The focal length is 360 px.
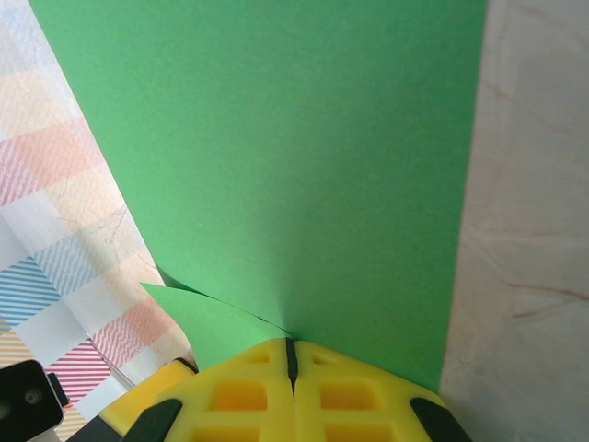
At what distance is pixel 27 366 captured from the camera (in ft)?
0.692

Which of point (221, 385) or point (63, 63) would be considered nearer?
point (221, 385)

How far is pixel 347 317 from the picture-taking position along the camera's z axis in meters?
0.072

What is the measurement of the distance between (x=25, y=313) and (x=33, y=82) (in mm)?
589

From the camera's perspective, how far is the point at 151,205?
11.1 centimetres

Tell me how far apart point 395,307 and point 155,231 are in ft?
0.283

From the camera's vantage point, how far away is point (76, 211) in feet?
0.597

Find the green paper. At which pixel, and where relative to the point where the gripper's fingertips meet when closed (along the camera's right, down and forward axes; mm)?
[276, 147], offset (-4, -48, -32)

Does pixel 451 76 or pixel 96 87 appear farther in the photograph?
pixel 96 87

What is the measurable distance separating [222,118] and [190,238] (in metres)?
0.047

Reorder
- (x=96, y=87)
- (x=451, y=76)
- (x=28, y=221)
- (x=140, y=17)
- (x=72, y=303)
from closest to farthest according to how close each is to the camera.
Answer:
(x=451, y=76) < (x=140, y=17) < (x=96, y=87) < (x=28, y=221) < (x=72, y=303)

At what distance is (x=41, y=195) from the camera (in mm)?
224

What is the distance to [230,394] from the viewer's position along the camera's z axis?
0.071 meters

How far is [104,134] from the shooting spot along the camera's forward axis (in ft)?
0.350

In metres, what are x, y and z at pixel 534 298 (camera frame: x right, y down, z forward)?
(0.030, 0.009, 0.044)

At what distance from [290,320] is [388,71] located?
0.064 m

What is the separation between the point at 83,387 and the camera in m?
0.629

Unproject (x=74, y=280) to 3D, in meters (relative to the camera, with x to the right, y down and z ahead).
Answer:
(-0.203, 0.055, 0.337)
